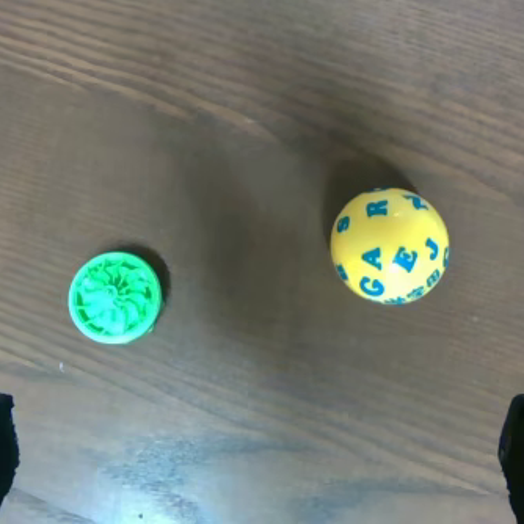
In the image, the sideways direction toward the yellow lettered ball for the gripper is right.
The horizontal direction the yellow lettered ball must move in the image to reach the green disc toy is left.
